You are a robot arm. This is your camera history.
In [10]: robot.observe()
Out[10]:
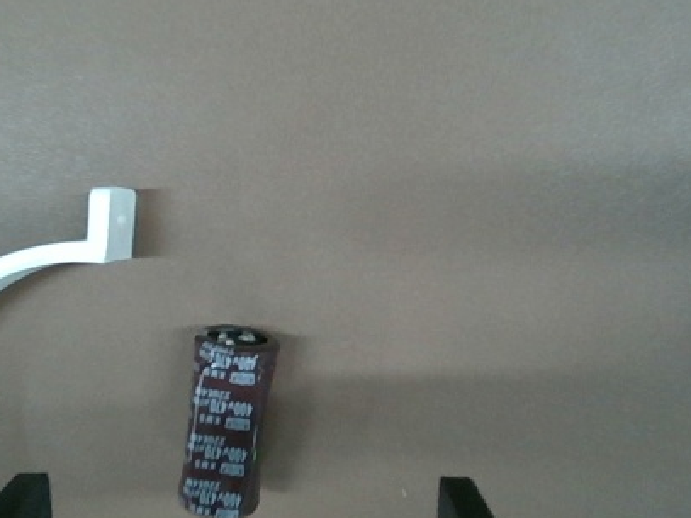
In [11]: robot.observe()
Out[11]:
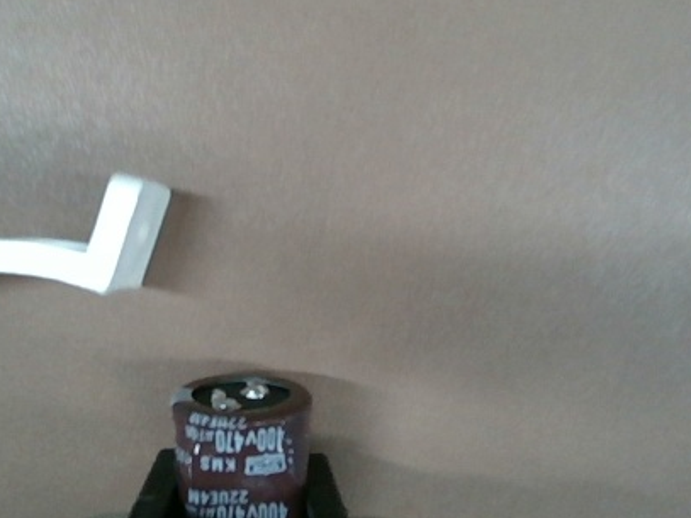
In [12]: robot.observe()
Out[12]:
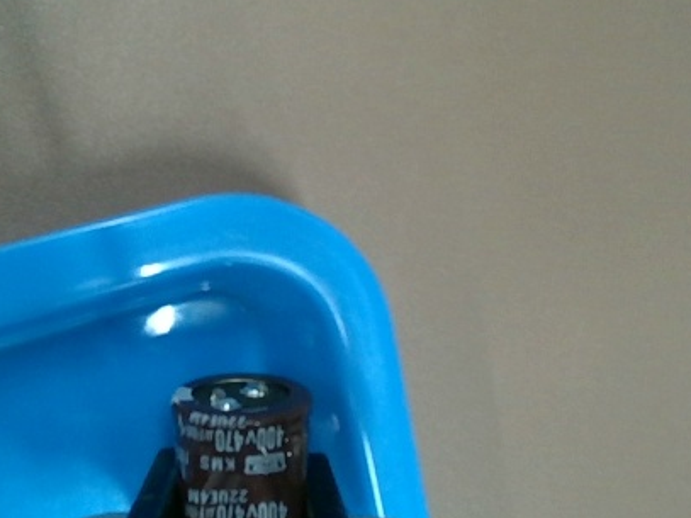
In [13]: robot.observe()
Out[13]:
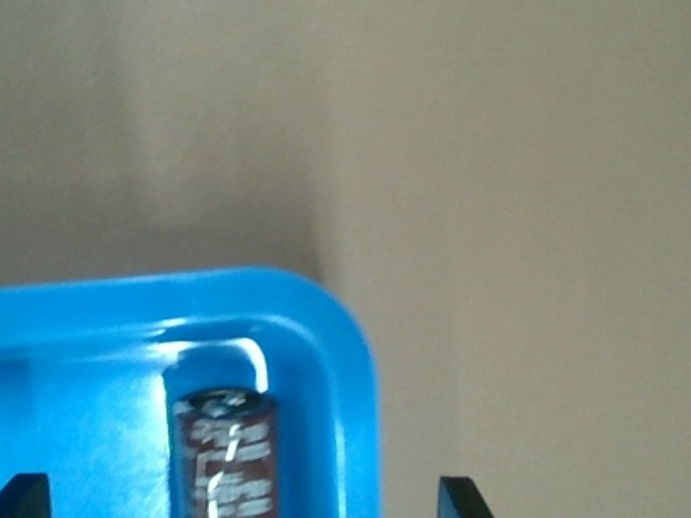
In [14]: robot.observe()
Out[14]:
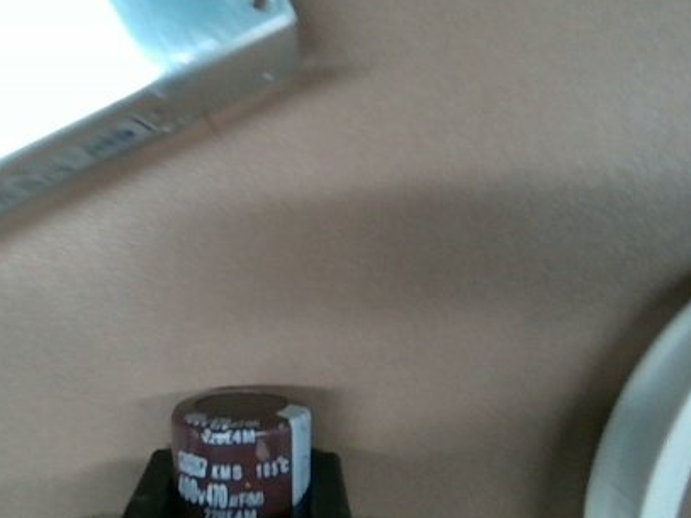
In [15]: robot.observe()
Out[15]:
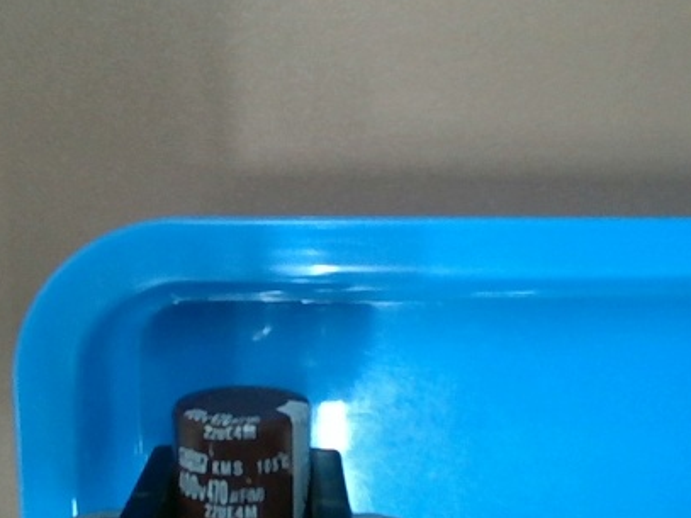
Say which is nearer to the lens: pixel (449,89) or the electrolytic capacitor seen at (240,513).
the electrolytic capacitor seen at (240,513)
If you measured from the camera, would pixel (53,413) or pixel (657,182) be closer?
pixel (53,413)
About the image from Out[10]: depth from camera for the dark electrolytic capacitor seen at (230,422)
approximately 21.5 cm
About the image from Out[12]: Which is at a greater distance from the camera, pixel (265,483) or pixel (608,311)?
pixel (608,311)
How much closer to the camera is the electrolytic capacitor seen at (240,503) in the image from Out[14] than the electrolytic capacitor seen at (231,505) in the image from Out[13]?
4.4 cm
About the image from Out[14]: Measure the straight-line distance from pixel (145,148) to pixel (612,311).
approximately 11.8 cm
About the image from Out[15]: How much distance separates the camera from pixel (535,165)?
approximately 18.2 cm
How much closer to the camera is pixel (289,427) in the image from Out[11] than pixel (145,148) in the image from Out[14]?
2.5 cm
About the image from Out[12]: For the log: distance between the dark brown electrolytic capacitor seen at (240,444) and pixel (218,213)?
approximately 4.4 cm
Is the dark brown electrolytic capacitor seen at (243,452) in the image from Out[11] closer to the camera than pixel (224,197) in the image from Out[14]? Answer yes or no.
yes
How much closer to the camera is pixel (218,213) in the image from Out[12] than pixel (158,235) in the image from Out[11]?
3.2 cm
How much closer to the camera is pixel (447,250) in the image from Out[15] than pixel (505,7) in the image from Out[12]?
3.8 cm
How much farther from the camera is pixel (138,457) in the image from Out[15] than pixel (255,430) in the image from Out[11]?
4.0 cm
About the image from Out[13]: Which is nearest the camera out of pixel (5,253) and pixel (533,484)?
pixel (5,253)
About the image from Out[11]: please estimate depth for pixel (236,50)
approximately 15.4 cm
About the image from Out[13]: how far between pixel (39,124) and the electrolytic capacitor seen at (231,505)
approximately 11.4 cm
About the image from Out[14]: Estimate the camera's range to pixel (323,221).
approximately 15.7 cm
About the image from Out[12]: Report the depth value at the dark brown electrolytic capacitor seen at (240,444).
approximately 12.5 cm
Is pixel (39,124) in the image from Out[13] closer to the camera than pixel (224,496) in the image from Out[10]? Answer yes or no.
yes
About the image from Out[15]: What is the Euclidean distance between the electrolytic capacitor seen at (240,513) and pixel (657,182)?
approximately 14.3 cm
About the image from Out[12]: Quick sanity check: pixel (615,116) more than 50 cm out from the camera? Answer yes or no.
no
